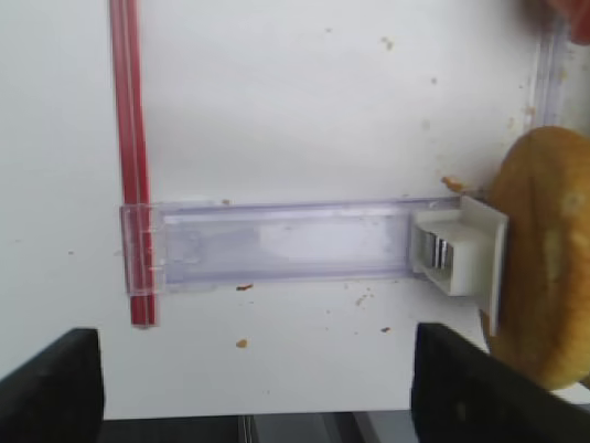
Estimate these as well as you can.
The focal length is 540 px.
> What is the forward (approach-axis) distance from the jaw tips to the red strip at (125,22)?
4.8 inches.
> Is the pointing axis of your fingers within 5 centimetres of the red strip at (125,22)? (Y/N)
N.
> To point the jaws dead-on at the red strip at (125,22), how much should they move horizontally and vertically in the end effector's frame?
Left 1.9 inches, up 2.8 inches.
